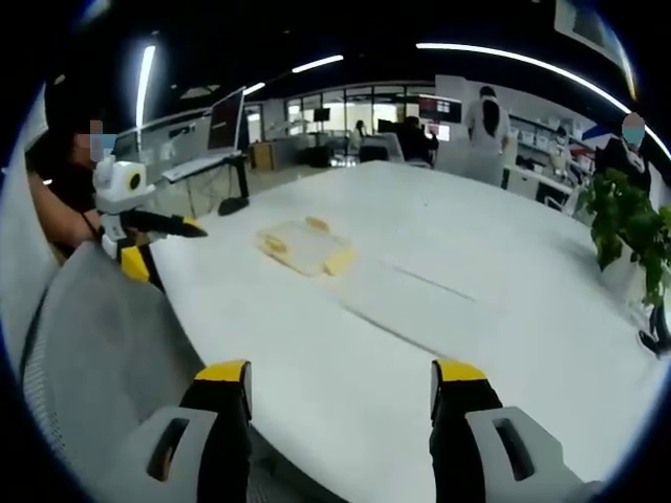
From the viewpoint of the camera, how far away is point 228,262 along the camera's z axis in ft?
1.17

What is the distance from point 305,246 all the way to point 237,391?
1.068ft

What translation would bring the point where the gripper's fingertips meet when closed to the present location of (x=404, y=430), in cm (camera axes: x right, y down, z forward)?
(4.3, 9.2, 1.4)

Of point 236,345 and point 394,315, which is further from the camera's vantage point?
point 394,315

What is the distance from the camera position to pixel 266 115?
15.864 ft

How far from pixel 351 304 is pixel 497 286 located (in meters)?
0.23

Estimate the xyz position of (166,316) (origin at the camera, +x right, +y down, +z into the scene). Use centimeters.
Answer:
(-25.5, 8.7, 24.3)

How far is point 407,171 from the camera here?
99.1 centimetres

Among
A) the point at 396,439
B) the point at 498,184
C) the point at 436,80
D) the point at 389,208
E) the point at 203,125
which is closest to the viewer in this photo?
the point at 396,439

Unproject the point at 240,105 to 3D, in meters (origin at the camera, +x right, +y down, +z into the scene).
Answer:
(-0.333, -0.510, 0.558)

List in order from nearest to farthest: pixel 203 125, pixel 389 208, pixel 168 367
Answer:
pixel 168 367
pixel 389 208
pixel 203 125

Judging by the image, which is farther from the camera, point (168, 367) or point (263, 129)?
point (263, 129)

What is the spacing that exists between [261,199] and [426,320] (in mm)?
591

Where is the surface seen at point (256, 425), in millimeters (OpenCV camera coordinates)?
(-74, 149, 144)

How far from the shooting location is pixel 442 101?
2.50 meters

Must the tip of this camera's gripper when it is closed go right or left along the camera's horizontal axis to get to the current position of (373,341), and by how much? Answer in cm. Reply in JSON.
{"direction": "right", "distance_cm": 2.5}

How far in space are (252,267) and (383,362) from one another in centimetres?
24.9

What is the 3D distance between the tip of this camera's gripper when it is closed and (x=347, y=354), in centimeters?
9.6

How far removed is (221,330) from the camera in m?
0.23

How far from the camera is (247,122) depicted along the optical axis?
182.97 inches

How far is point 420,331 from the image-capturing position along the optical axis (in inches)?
9.17

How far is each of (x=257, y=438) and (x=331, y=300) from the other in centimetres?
18.9

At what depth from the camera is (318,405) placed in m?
0.17

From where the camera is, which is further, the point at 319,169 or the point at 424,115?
the point at 319,169

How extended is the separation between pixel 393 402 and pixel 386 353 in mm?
56

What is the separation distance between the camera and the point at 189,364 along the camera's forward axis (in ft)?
0.62

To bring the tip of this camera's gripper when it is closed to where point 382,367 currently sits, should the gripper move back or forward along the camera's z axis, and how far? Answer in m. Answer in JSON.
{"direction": "forward", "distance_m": 0.071}
